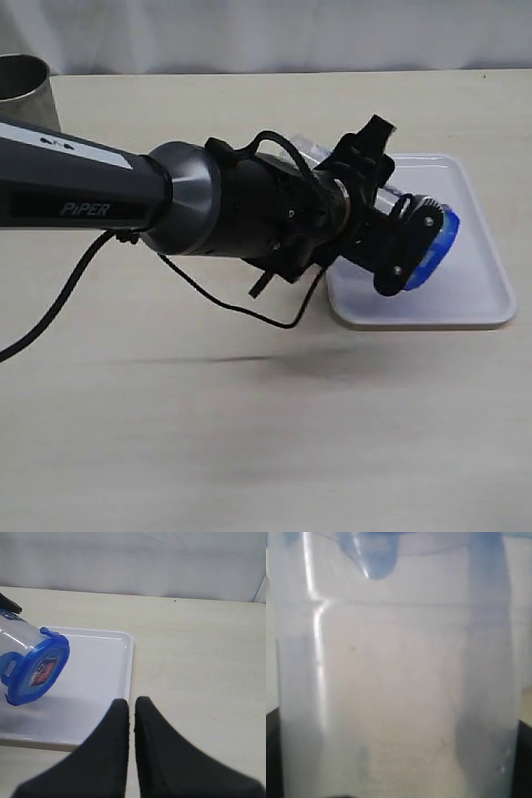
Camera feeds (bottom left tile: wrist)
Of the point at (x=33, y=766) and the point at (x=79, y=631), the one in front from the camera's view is the point at (x=33, y=766).
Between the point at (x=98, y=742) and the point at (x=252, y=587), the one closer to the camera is the point at (x=98, y=742).
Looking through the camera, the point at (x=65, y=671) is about forty-five centimetres away.
